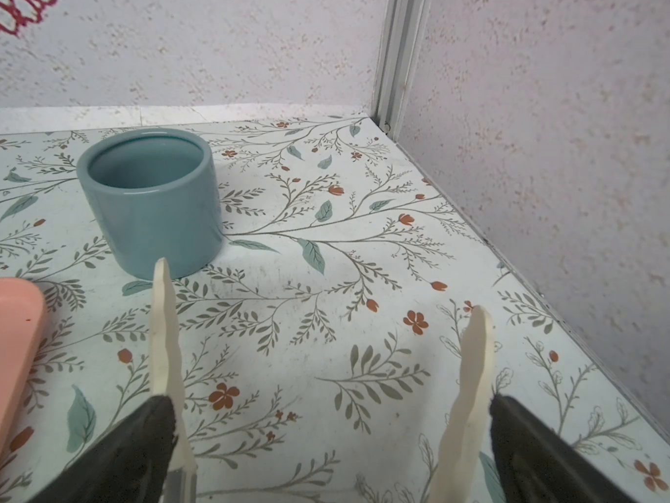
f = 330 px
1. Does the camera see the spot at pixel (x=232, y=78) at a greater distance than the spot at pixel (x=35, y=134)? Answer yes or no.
yes
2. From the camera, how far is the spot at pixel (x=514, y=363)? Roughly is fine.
Maybe 22 cm.
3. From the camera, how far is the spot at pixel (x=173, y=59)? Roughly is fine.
I'd say 39 cm.
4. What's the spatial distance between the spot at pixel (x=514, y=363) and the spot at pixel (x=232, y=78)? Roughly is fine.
It comes to 43 cm.
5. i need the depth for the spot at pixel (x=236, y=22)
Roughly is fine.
Maybe 38 cm.
